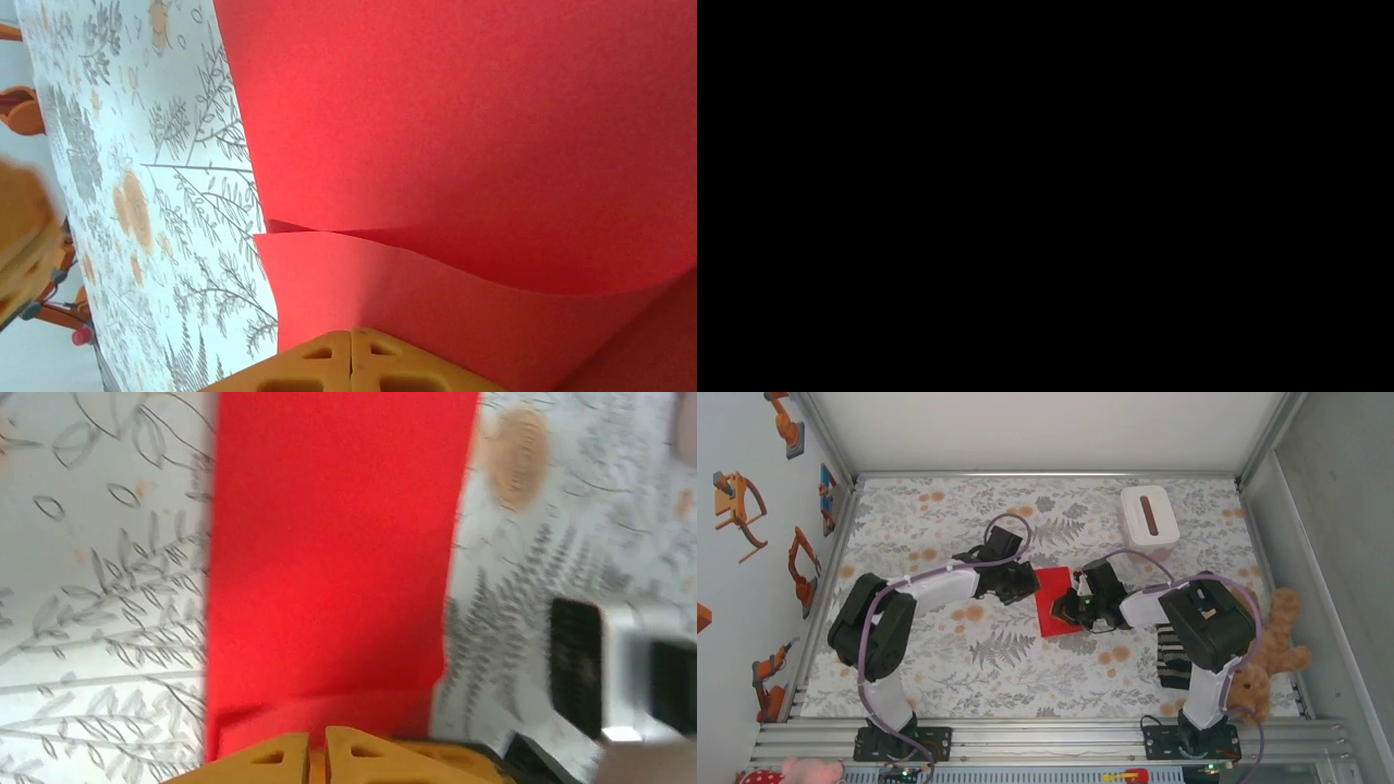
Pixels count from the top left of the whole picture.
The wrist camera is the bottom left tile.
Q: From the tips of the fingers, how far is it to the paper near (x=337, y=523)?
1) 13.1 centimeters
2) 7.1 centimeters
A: 2
